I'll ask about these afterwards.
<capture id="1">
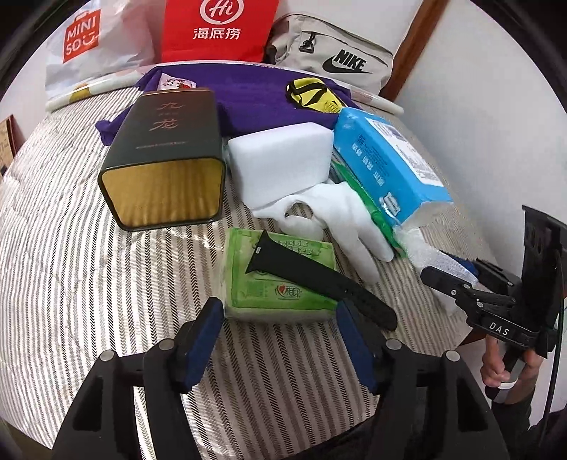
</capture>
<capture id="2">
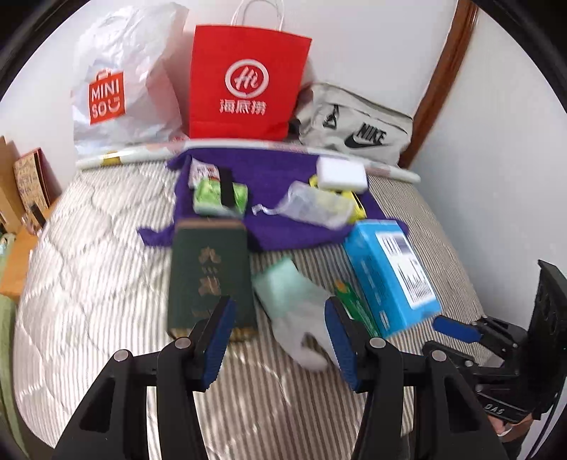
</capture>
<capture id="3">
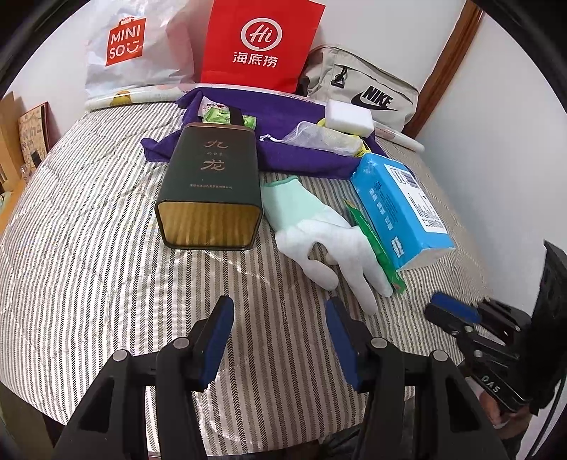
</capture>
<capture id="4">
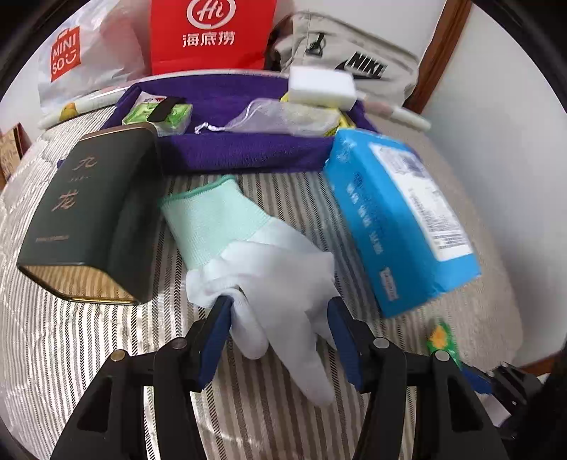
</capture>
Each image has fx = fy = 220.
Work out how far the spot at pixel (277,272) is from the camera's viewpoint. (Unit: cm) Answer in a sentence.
That's 13.0 centimeters.
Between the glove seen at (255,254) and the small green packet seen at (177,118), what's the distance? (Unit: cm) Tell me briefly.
Around 17.5 centimeters, point to point.
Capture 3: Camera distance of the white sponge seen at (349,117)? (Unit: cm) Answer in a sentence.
The white sponge seen at (349,117) sits about 30.0 centimeters away.
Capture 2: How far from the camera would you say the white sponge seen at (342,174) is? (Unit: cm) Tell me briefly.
Close to 33.0 centimeters.
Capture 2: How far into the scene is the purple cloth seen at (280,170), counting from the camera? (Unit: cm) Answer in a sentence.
It's roughly 40.5 centimeters from the lens.
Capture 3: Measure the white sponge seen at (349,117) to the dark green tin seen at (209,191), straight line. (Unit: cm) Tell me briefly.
About 28.5 centimeters.
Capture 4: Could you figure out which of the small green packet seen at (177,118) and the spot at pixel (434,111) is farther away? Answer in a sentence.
The spot at pixel (434,111) is the more distant one.
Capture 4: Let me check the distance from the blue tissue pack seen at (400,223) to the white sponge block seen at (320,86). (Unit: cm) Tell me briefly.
Approximately 19.0 centimeters.
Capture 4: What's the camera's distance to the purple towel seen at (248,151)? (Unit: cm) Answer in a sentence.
I'd say 17.2 centimeters.
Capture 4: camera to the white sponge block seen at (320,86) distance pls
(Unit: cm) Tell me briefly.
Somewhere near 20.0 centimeters.
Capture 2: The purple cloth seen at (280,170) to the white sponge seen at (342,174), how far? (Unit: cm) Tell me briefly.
roughly 12.9 centimeters
